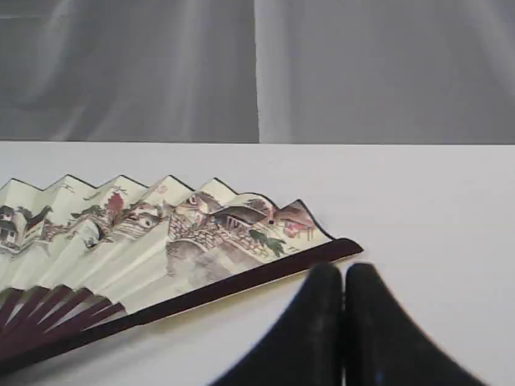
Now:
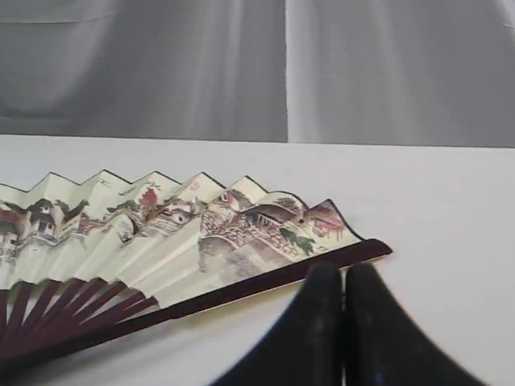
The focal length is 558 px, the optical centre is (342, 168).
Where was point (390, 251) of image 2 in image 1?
[360, 250]
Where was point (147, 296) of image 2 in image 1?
[113, 302]
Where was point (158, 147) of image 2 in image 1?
[124, 150]
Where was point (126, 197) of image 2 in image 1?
[91, 202]
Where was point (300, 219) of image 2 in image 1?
[270, 220]
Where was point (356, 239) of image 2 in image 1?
[327, 238]
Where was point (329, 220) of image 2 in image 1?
[299, 220]
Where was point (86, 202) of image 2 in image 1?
[50, 208]
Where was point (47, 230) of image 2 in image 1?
[9, 238]
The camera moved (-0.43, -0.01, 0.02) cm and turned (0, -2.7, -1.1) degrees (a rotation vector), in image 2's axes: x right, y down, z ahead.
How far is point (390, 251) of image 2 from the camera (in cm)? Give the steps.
Same point in image 1: (360, 250)
Lens distortion: small
With the camera's turn undone = (360, 250) rotated by (0, 2.7, 1.1) degrees = (385, 251)
Parallax in x = 385 - 390 = -5 px, too small to triangulate
Depth by eye ~ 50.7 cm
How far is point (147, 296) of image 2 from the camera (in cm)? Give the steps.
Same point in image 1: (113, 302)
Lens distortion: small
With the camera's turn undone = (113, 302) rotated by (0, 2.7, 1.1) degrees = (141, 295)
Parallax in x = 141 - 147 = -6 px, too small to triangulate
Depth by eye ~ 42.0 cm
